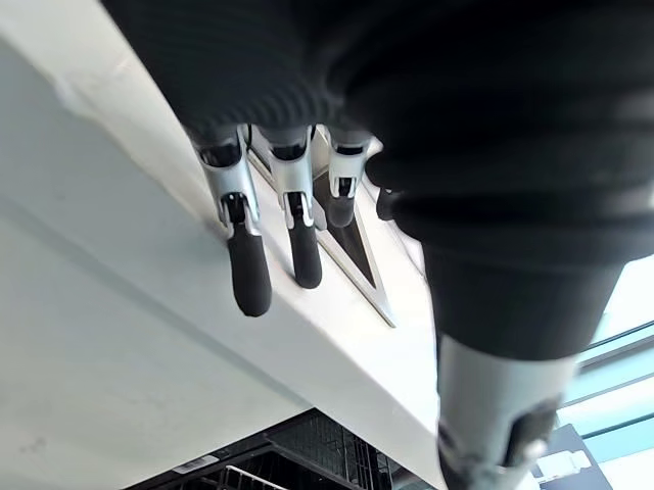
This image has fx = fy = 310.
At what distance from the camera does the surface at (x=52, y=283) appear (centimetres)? About 11.3 centimetres
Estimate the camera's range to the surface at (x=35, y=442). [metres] About 0.180 metres
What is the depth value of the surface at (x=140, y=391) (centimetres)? About 16.1 centimetres
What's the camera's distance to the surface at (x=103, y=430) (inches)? About 7.1 inches
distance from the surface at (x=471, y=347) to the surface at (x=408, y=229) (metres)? About 0.028 metres
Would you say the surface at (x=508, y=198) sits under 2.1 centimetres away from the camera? No
